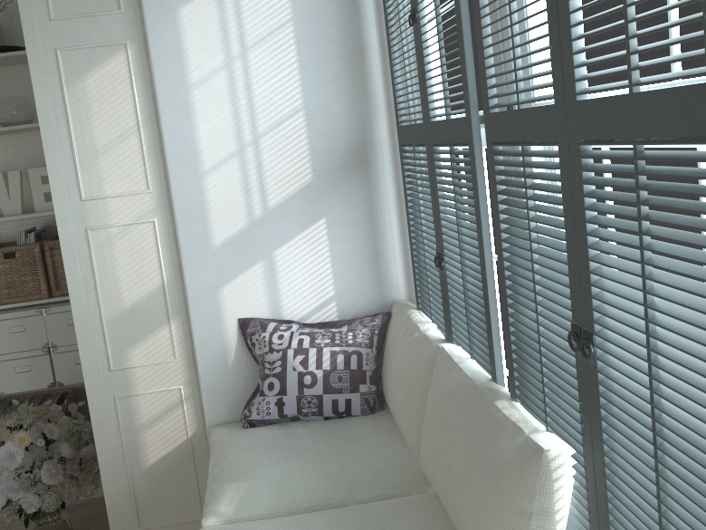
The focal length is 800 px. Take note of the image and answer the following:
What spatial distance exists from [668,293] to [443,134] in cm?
108

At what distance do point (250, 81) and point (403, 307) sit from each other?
0.93 metres

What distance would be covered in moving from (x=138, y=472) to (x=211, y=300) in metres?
0.69

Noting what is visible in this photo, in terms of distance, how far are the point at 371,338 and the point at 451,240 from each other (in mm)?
691

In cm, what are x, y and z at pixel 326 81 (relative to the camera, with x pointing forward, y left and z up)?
(275, 9, 63)

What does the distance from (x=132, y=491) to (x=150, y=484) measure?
0.22 feet

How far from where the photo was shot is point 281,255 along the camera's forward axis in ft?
9.24

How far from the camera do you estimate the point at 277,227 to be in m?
2.80

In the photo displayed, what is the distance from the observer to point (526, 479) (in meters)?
1.49

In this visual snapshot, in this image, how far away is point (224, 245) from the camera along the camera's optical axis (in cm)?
278

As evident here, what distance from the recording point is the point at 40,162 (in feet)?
13.0

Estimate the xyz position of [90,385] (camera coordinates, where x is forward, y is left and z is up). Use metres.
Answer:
(2.82, 0.93, -0.43)

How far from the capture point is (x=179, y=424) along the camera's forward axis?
2891 millimetres

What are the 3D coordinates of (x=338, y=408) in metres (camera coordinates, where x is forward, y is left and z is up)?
(2.68, 0.05, -0.48)

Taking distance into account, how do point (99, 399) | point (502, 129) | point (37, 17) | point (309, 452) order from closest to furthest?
1. point (502, 129)
2. point (309, 452)
3. point (37, 17)
4. point (99, 399)

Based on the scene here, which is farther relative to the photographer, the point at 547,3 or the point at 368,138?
the point at 368,138

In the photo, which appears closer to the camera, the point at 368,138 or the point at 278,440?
the point at 278,440

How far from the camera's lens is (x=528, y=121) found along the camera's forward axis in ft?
4.74

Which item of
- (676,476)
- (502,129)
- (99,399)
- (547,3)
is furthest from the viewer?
(99,399)

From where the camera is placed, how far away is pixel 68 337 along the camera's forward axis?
3710 mm

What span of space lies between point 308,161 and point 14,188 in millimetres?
1733

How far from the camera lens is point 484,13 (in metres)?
1.62

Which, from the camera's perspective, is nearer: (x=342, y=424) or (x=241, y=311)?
(x=342, y=424)
